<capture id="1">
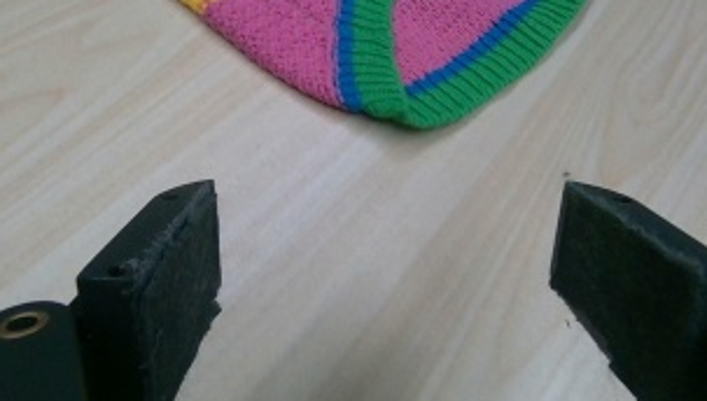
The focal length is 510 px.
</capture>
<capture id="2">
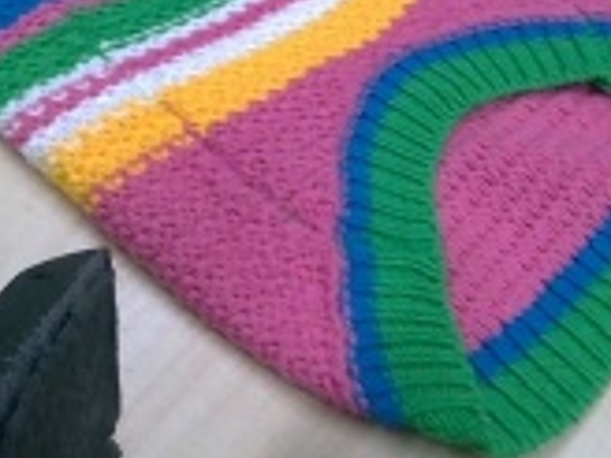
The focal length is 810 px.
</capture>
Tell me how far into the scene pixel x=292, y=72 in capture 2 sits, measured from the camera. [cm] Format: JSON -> {"value_cm": 19.6}
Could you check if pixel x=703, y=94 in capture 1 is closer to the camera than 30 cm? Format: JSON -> {"value": true}
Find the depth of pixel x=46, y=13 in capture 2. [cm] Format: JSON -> {"value_cm": 19.4}
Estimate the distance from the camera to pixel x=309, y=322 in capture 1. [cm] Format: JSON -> {"value_cm": 14.2}
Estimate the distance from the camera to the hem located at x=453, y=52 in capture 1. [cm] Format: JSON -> {"value_cm": 20.4}
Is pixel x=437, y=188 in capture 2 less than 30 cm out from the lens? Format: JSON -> {"value": true}
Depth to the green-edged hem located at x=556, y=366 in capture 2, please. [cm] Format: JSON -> {"value_cm": 16.7}
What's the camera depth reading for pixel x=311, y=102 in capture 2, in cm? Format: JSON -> {"value_cm": 19.1}
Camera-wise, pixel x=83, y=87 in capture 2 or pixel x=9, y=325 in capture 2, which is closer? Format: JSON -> {"value": "pixel x=9, y=325 in capture 2"}
